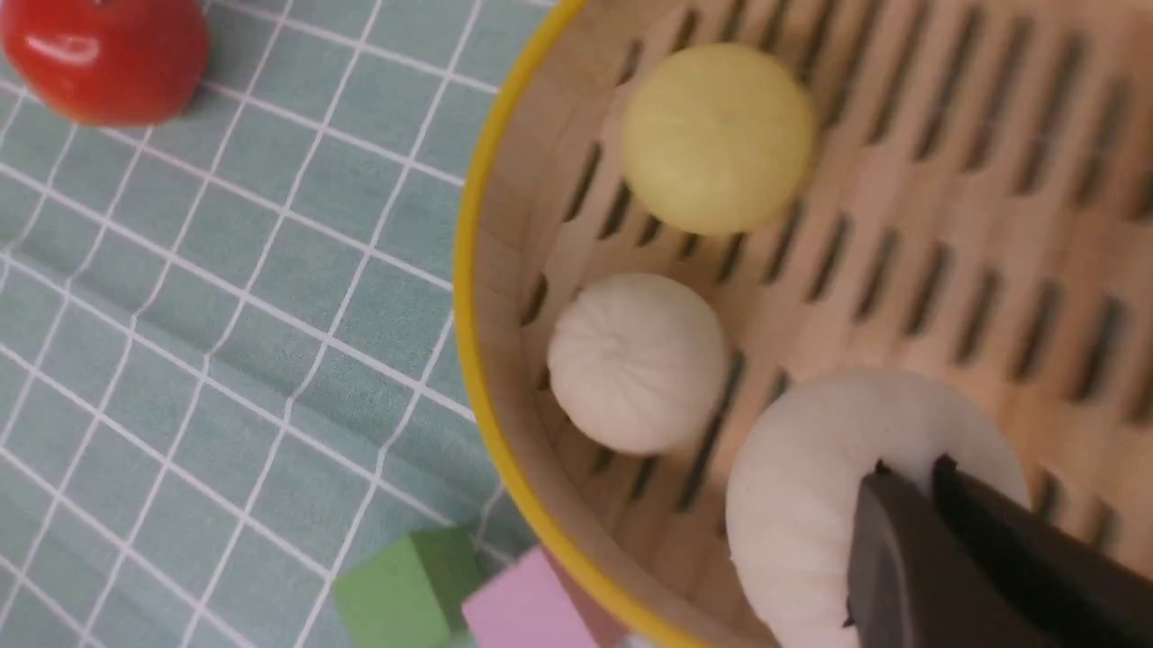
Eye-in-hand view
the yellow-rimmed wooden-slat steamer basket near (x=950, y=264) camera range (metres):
0.226
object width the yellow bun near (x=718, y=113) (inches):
2.1
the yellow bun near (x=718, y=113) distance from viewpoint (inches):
8.8
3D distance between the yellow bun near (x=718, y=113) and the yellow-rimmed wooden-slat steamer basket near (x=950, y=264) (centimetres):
7.6
